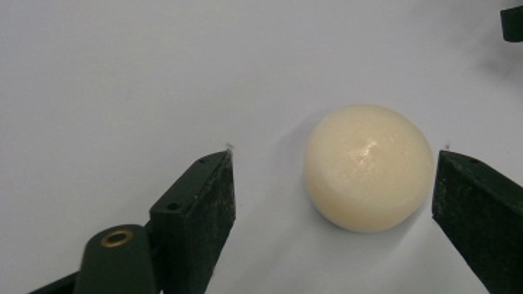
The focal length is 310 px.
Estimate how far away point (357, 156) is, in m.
0.150
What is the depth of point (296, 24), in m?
0.252
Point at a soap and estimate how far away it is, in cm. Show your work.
Pixel: (368, 166)
Edges: (369, 105), (369, 232)
Span in the image = 232 - 105 = 127 px
Physical span: about 6.6 cm
Distance from the camera = focal length * physical span / span in the image = 310 * 6.6 / 127 = 16.1 cm
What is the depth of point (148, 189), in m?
0.174
